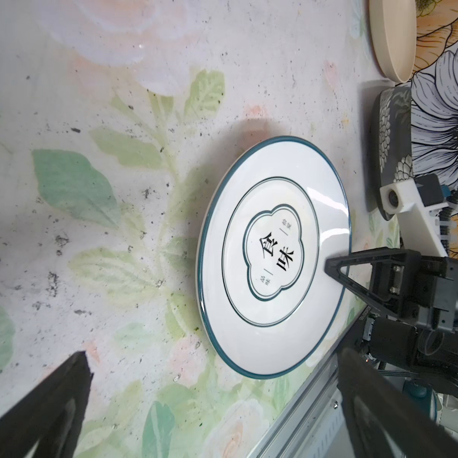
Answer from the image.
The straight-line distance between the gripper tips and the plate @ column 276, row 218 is 17 cm.
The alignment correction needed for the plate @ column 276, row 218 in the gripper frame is 6 cm right and 2 cm down.
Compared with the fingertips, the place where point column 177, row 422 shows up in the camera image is lower.
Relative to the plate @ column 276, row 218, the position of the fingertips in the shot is lower.
